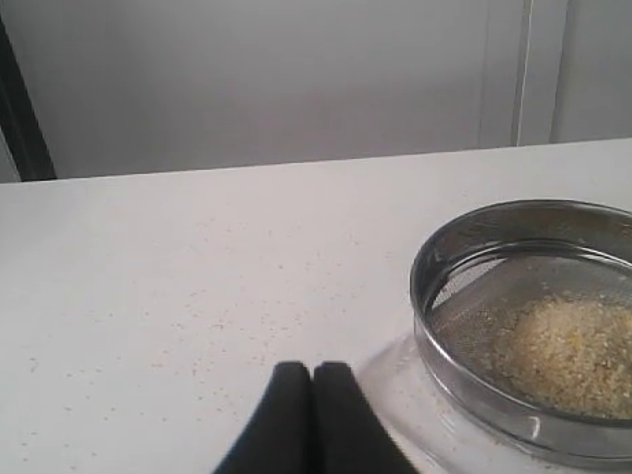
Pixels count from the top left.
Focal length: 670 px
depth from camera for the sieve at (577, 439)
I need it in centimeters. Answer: 36.9 cm
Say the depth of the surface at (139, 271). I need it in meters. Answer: 0.592 m
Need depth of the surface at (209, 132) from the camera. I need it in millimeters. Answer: 1092 mm
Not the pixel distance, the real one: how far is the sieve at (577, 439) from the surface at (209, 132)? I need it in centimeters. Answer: 83.7 cm
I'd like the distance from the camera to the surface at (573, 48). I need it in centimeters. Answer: 104.2 cm
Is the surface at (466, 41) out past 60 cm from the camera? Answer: Yes
